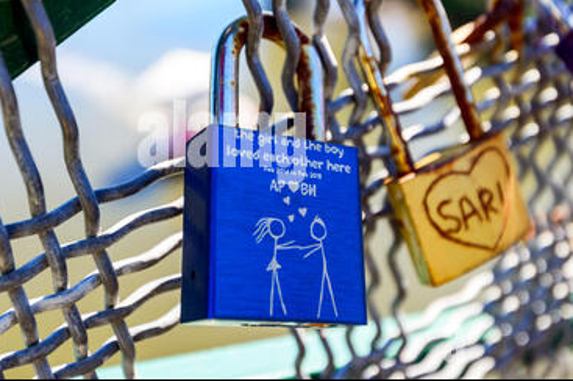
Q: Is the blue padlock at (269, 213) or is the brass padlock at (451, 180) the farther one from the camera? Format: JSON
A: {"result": "brass padlock"}
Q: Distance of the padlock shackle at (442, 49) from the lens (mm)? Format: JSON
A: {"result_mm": 283}
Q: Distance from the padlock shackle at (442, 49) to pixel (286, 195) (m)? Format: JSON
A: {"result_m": 0.077}
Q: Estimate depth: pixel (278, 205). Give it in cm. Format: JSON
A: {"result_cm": 22.8}
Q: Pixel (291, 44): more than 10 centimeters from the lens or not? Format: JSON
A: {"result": true}
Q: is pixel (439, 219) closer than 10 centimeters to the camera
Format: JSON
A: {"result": false}
